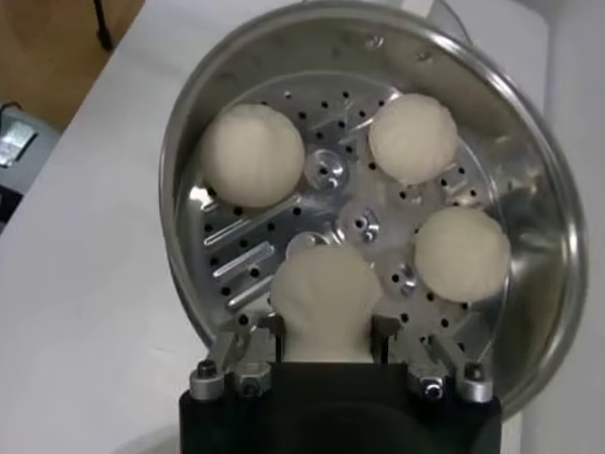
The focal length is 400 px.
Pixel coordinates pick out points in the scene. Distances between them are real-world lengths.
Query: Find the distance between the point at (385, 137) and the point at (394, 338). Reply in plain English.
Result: Straight-line distance, the point at (385, 137) to the point at (394, 338): 182 mm.
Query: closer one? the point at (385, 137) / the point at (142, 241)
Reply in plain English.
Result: Between the point at (142, 241) and the point at (385, 137), the nearer to the camera turns out to be the point at (385, 137).
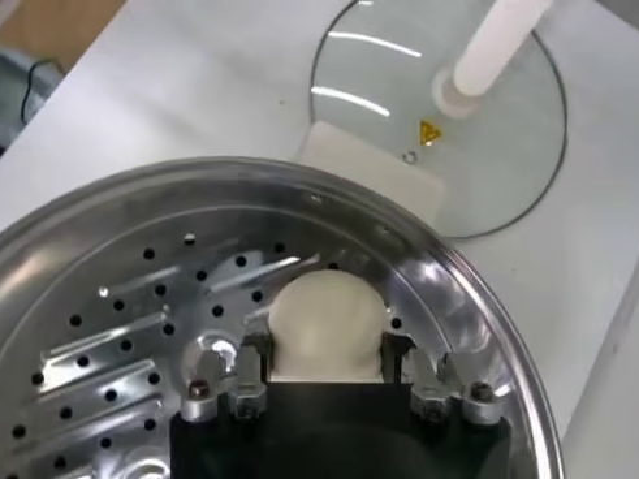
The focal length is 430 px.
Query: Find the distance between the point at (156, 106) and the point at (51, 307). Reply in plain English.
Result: Straight-line distance, the point at (156, 106) to the point at (51, 307): 247 mm.
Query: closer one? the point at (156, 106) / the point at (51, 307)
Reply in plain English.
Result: Between the point at (51, 307) and the point at (156, 106), the nearer to the camera turns out to be the point at (51, 307).
